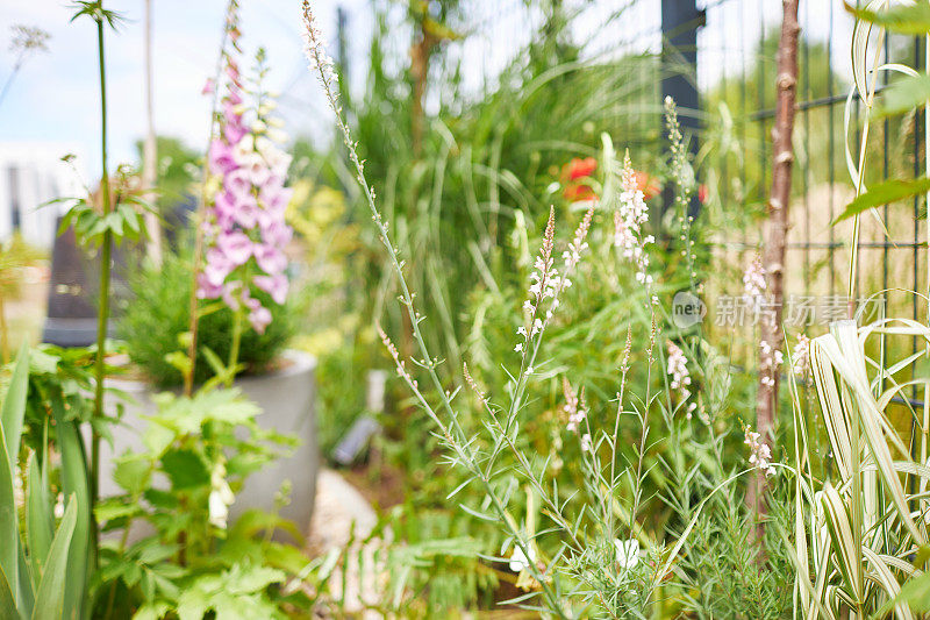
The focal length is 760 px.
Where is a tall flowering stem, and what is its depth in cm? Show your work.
Pixel: (245, 206)
Opposite edges: (229, 380), (259, 50)
Size in the image = sqrt((259 - 229)**2 + (380 - 50)**2) = 331 px
Physical size ~ 54.2 cm
Depth = focal length * physical size / size in the image = 760 * 54.2 / 331 = 124.4 cm
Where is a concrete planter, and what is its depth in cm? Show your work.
Pixel: (277, 414)
Opposite edges: (102, 442), (314, 437)
Size in the image = sqrt((314 - 102)**2 + (442 - 437)**2) = 212 px
Physical size ~ 41.9 cm
Depth = focal length * physical size / size in the image = 760 * 41.9 / 212 = 150.2 cm
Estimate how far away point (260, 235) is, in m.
1.30
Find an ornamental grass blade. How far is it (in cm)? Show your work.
Pixel: (861, 410)
Opposite edges: (831, 326), (917, 542)
Size in the image = sqrt((917 - 831)**2 + (542 - 326)**2) = 232 px
Physical size ~ 21.0 cm
Depth = focal length * physical size / size in the image = 760 * 21.0 / 232 = 68.8 cm
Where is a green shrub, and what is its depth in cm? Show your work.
Pixel: (172, 321)
Opposite edges: (123, 310), (286, 342)
Size in the image = sqrt((286 - 123)**2 + (342 - 310)**2) = 166 px
Physical size ~ 32.0 cm
Depth = focal length * physical size / size in the image = 760 * 32.0 / 166 = 146.5 cm
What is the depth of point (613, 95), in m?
1.61
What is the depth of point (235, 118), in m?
1.24
